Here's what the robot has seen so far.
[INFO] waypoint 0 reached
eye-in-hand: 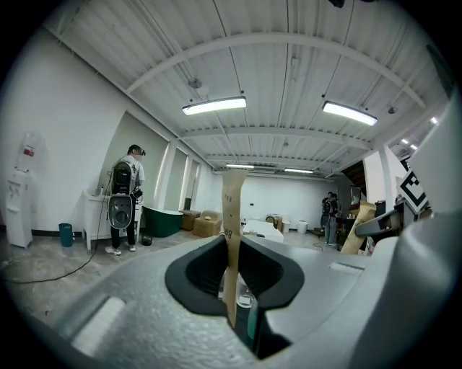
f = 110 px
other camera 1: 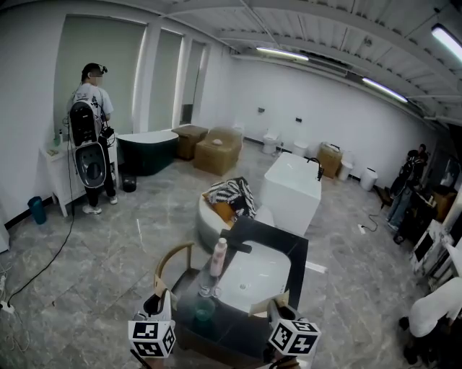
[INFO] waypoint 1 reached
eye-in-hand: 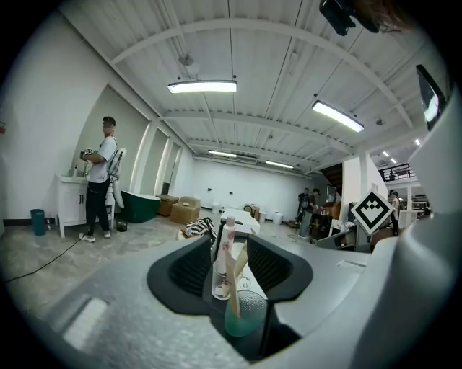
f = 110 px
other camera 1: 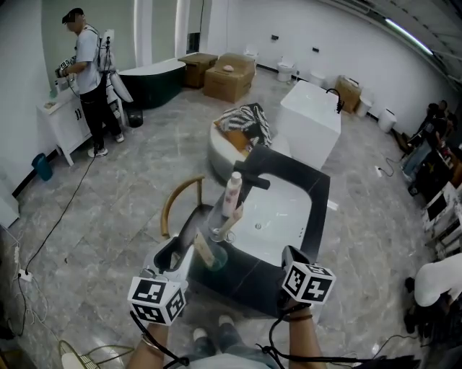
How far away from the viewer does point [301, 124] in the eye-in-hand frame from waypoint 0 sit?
About 6.9 feet
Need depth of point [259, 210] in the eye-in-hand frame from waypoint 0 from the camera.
About 15.9 feet
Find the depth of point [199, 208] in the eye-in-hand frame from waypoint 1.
About 11.0 feet
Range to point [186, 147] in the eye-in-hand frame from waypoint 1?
About 15.1 feet
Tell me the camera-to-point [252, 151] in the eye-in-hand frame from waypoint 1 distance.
About 13.7 feet
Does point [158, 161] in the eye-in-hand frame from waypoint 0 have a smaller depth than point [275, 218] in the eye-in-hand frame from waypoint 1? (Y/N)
Y
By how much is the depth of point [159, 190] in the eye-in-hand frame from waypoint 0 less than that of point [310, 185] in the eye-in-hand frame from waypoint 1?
7.0 feet
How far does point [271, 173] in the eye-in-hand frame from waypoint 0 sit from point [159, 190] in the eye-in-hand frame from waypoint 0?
About 14.6 feet
